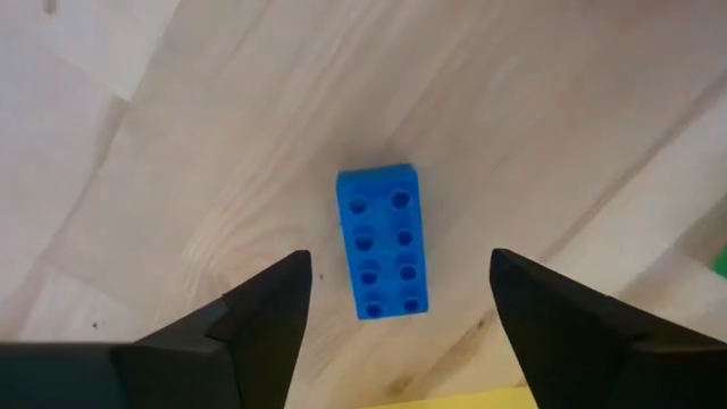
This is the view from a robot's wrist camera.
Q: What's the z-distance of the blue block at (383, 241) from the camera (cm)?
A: 14.4
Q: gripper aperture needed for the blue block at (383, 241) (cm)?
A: 3.1
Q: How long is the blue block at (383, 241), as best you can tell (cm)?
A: 6.4
